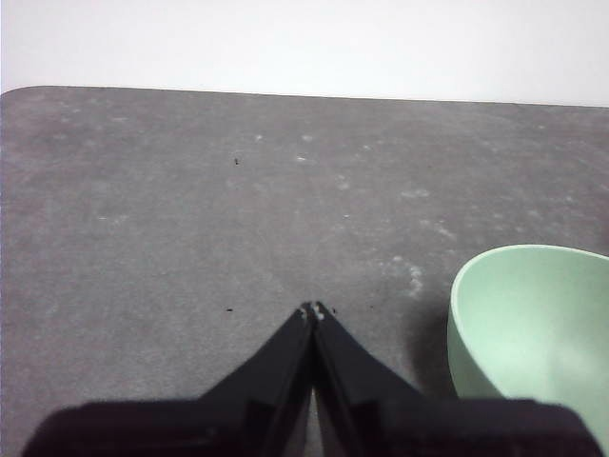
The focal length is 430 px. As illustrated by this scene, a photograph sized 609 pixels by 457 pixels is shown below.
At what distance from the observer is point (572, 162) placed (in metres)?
0.593

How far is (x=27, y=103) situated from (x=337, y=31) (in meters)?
0.485

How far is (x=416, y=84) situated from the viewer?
2.585 feet

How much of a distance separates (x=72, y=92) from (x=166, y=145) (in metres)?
0.263

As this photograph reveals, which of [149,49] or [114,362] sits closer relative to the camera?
[114,362]

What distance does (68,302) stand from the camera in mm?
296

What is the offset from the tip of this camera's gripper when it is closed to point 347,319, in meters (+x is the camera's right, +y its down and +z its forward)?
(0.025, 0.036, 0.171)

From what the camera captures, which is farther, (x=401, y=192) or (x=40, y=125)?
(x=40, y=125)

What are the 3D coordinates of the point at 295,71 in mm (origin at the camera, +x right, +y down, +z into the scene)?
(-28, -272, 746)

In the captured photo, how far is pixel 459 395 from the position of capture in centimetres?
21.0

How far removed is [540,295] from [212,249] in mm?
243

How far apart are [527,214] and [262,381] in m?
0.443

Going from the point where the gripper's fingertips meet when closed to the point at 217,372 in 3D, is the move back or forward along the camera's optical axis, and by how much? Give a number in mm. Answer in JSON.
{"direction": "forward", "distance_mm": 125}

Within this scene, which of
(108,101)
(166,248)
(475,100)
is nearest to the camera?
(166,248)

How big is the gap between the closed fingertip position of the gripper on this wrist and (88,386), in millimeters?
178

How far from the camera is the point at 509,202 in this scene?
477 mm

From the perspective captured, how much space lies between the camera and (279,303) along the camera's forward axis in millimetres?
312

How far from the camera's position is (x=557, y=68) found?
2.641ft

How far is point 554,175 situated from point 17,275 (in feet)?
1.900

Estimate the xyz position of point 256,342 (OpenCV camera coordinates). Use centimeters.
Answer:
(-3.6, 7.3, 28.0)

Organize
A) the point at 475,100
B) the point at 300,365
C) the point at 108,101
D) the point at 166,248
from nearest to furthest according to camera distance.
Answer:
the point at 300,365
the point at 166,248
the point at 108,101
the point at 475,100

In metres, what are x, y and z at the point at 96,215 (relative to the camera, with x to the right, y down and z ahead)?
(-0.192, -0.012, 0.388)

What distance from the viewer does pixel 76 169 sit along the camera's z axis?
0.459m

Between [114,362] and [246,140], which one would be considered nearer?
[114,362]

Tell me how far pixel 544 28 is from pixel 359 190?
0.554 metres

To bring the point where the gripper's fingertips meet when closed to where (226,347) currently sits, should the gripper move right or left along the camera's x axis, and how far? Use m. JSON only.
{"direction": "left", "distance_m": 0.054}

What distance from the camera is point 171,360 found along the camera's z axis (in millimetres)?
263
